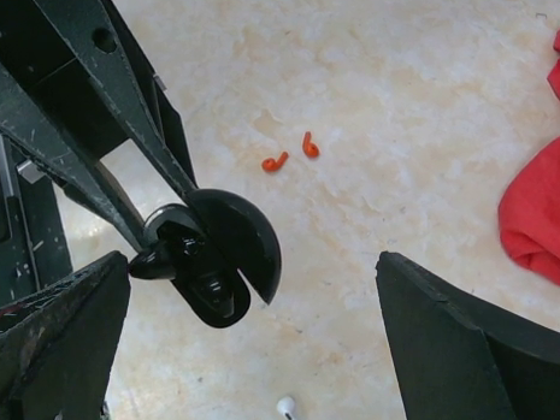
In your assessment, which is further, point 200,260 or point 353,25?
point 353,25

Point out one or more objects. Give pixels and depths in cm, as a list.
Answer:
- black earbud [153,261]: 16.1 cm
- white earbud [290,415]: 41.7 cm
- case [211,287]: 15.9 cm

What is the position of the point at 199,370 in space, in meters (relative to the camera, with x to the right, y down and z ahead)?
(-0.075, 0.148, 0.436)

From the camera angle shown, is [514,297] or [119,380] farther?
[514,297]

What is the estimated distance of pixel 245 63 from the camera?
0.565 m

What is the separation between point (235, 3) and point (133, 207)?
19.57 inches

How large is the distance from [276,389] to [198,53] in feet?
1.285

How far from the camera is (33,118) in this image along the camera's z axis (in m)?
0.163

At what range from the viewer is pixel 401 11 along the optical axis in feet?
1.976

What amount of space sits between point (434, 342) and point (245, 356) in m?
0.361

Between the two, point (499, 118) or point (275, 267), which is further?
point (499, 118)

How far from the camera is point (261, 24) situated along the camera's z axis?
58.8cm

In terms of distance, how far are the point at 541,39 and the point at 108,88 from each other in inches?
23.63

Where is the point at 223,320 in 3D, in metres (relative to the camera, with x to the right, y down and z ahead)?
(-0.020, 0.038, 0.164)

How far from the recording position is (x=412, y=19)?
0.598m

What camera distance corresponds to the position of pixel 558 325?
1.513 ft

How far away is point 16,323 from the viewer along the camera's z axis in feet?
0.290

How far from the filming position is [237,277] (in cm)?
16.2
